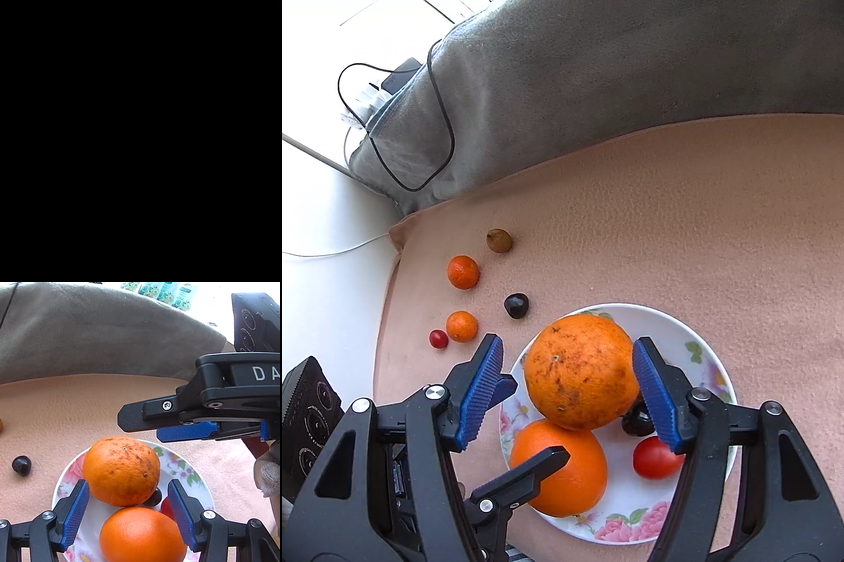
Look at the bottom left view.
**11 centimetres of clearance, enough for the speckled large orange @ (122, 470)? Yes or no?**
Yes.

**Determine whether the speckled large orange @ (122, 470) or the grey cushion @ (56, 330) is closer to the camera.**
The speckled large orange is nearer the lens.

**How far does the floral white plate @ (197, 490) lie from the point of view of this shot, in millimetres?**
It's roughly 191 millimetres from the lens.

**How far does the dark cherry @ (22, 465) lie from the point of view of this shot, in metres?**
That's 0.157 metres.

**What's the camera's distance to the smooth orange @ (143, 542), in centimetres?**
The camera is 10.1 centimetres from the smooth orange @ (143, 542).

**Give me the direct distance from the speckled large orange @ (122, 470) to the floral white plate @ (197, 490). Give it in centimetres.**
The distance is about 11.6 centimetres.

